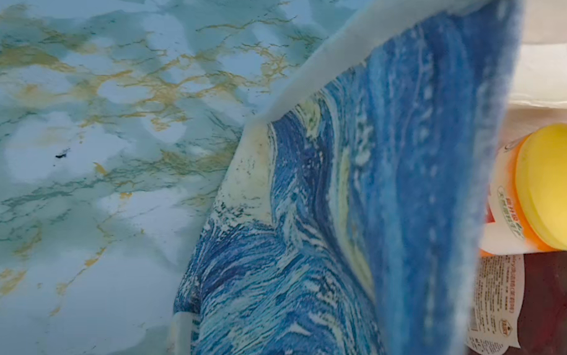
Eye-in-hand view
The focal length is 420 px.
* **the spot at (x=225, y=283) range from camera:** 27.5cm.
* **the spot at (x=447, y=49)/the spot at (x=175, y=141) farther from lens:** The spot at (x=175, y=141).
* **straight-line distance the spot at (x=194, y=293) to the spot at (x=126, y=106):** 12.6cm.
* **the spot at (x=271, y=61) / the spot at (x=447, y=49) distance:** 29.3cm.
